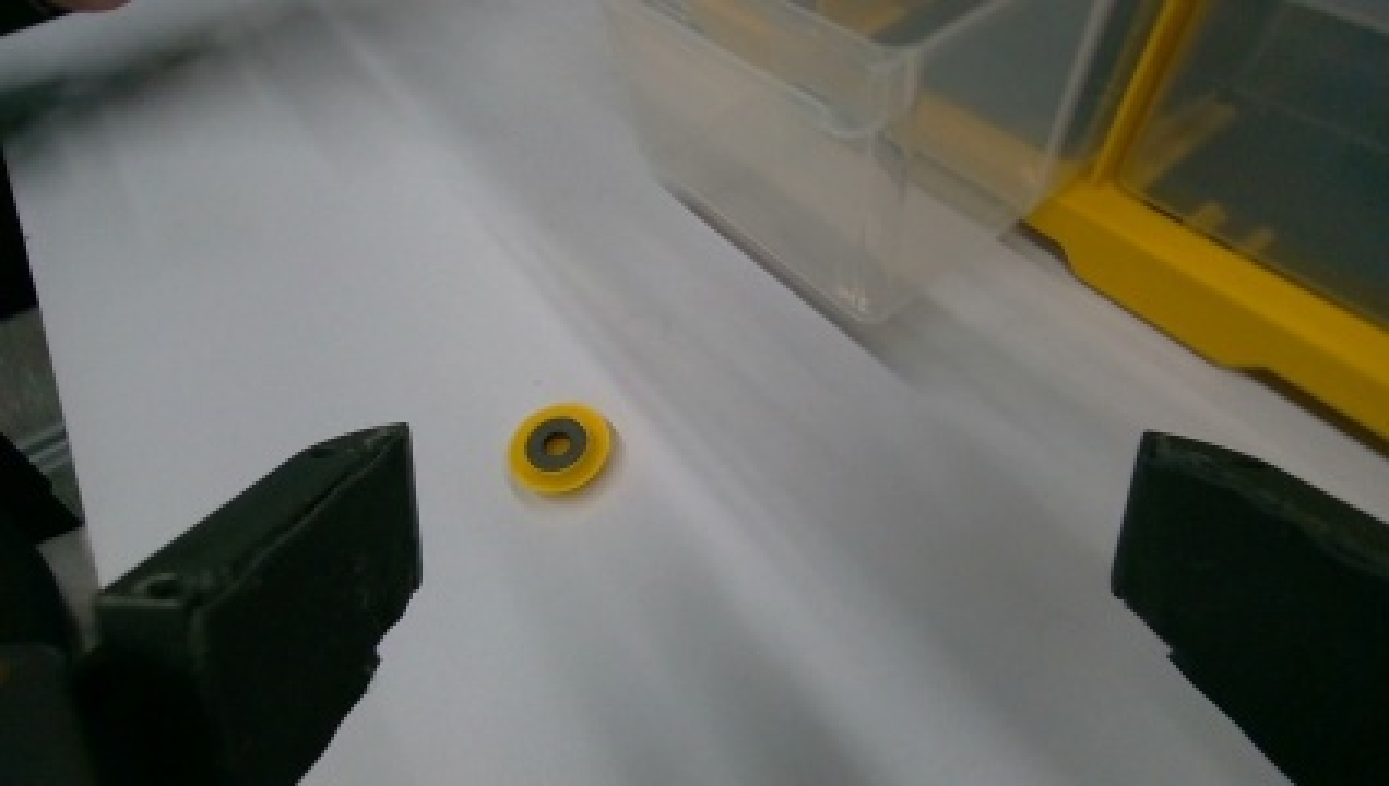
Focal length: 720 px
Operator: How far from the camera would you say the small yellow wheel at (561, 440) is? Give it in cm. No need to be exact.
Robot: 21 centimetres
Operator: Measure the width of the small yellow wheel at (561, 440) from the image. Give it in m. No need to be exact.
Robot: 0.03 metres
